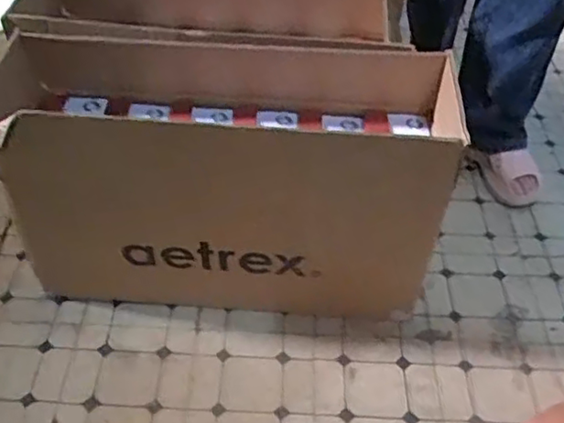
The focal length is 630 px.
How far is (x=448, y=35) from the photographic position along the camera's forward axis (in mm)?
1353

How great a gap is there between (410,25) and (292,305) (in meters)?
0.59

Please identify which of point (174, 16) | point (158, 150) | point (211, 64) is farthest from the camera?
point (174, 16)

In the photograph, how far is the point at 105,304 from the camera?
110.9 cm

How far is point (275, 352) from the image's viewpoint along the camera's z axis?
1.06 metres

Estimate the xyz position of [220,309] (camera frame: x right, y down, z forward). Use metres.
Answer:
(-0.110, 0.175, 1.117)

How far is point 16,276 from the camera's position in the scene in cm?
117.4

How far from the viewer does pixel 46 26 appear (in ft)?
3.25

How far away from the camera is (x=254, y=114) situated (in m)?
1.07

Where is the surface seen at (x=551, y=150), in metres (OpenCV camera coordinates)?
(0.603, -0.135, 1.447)

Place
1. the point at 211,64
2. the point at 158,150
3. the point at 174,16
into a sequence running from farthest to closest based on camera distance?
the point at 174,16 > the point at 211,64 > the point at 158,150

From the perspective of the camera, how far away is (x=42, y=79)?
103.9 cm

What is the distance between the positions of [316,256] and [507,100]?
570 millimetres

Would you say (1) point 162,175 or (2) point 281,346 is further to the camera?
(2) point 281,346

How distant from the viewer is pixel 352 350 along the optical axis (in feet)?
3.50

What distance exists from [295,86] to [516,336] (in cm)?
57.1

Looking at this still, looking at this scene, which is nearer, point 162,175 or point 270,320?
point 162,175

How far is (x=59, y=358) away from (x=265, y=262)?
38.2 centimetres

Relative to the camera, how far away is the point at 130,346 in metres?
1.06

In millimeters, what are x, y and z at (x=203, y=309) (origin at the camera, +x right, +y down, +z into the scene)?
(-140, 176, 1120)

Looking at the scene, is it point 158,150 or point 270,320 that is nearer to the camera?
point 158,150

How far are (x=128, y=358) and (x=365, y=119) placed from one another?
56.6 centimetres

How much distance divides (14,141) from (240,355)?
493mm
